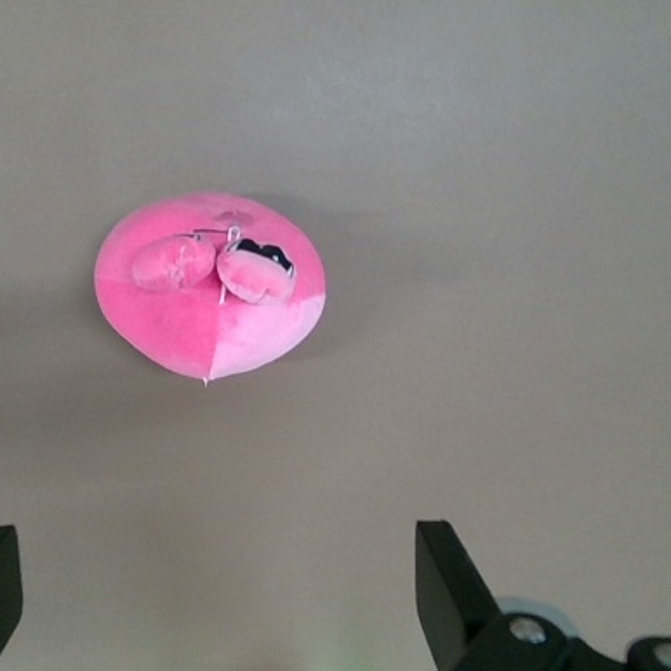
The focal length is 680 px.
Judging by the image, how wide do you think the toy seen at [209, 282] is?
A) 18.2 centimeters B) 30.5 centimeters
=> A)
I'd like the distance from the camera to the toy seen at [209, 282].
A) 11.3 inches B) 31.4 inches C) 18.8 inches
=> C)
